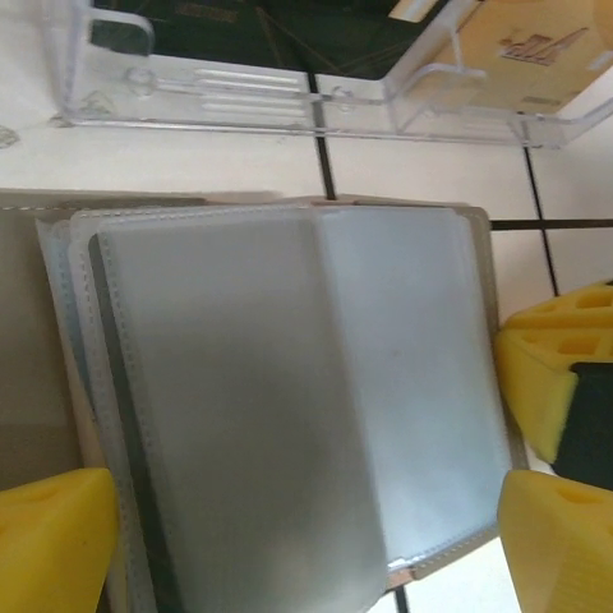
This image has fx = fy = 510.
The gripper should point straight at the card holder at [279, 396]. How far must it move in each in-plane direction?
Left by 0.7 cm, then up by 0.2 cm.
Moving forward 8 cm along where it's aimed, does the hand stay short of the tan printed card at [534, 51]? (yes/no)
Yes.
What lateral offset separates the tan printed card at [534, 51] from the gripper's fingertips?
Right by 7.5 cm.
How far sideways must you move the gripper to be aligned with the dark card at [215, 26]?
Left by 2.2 cm.
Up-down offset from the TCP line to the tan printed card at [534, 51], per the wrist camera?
Up by 7.5 cm.
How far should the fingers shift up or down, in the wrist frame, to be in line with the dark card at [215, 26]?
Up by 8.0 cm.
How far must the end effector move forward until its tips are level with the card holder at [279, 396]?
2.8 cm.
